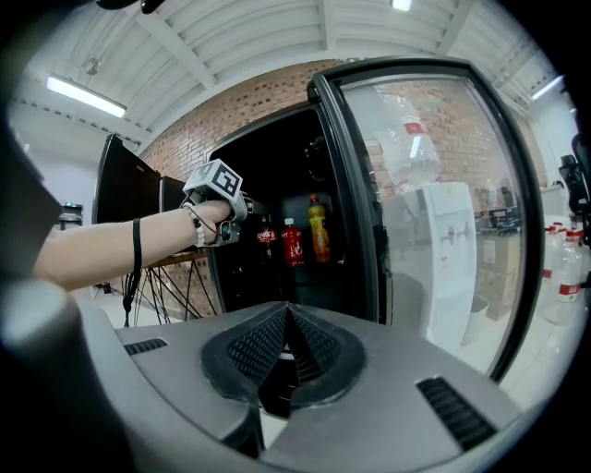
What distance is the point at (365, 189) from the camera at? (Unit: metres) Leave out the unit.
0.170

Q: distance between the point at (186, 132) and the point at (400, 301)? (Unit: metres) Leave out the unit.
2.215

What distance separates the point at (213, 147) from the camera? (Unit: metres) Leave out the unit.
0.349

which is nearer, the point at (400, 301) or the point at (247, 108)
point at (400, 301)

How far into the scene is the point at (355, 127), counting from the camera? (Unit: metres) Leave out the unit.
0.184

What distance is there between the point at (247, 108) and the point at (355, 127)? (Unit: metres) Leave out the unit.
1.418

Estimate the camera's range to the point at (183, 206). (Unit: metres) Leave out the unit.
0.193

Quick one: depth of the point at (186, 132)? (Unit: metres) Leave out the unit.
1.203

